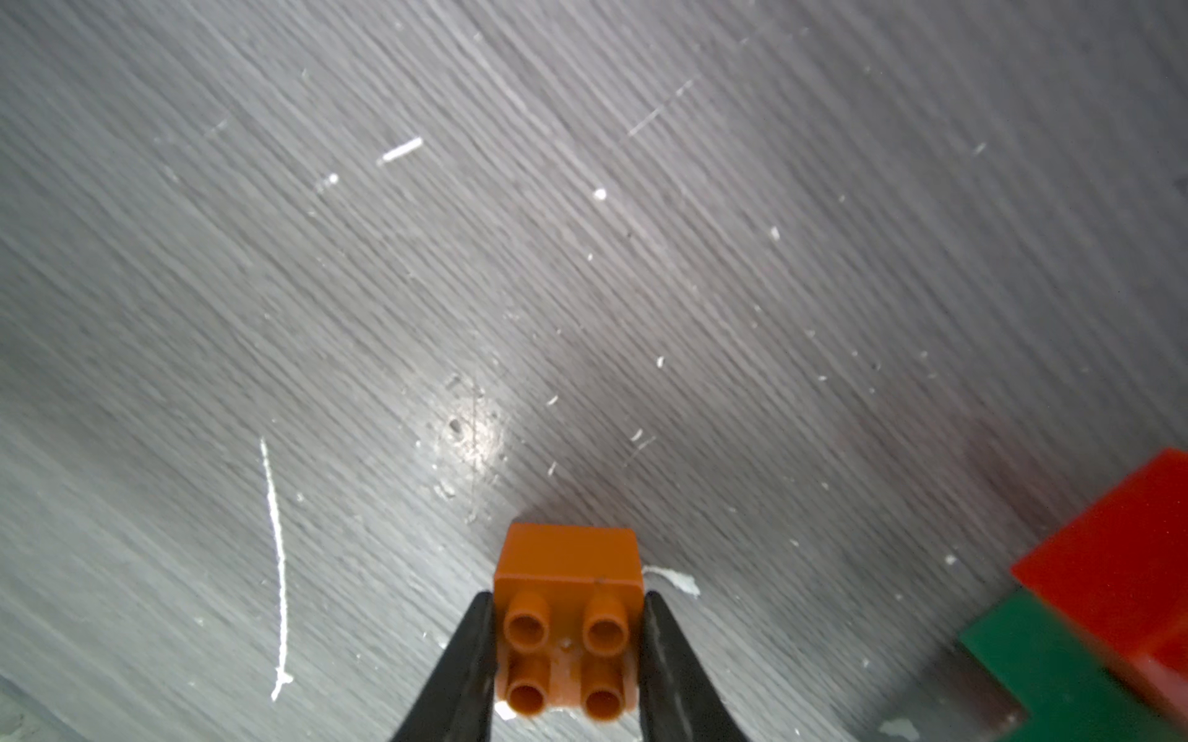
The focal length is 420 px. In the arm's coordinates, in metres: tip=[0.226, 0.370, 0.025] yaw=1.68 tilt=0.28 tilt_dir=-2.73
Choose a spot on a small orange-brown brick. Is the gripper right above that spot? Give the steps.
Small orange-brown brick: at (570, 564)
Spot straight below the gripper: (575, 611)
Gap right in the image ~ 0.000 m
Gap up in the image ~ 0.014 m
Image right, in the arm's axes = (cos(yaw), sin(yaw)) = (cos(1.68), sin(1.68)) = (-0.109, 0.994)
Image up, in the arm's axes = (-sin(yaw), cos(yaw)) = (-0.994, -0.109)
Move = gap right * image right + gap up * image up = 0.000 * (-0.109, 0.994) + 0.014 * (-0.994, -0.109) = (-0.014, -0.002) m
New position = tip + move = (0.226, 0.370) + (-0.014, -0.002) = (0.212, 0.368) m
Distance to move = sqrt((-0.014)**2 + (-0.002)**2) = 0.014 m
Lined up (within 0.02 m)? 0.014 < 0.02, so yes
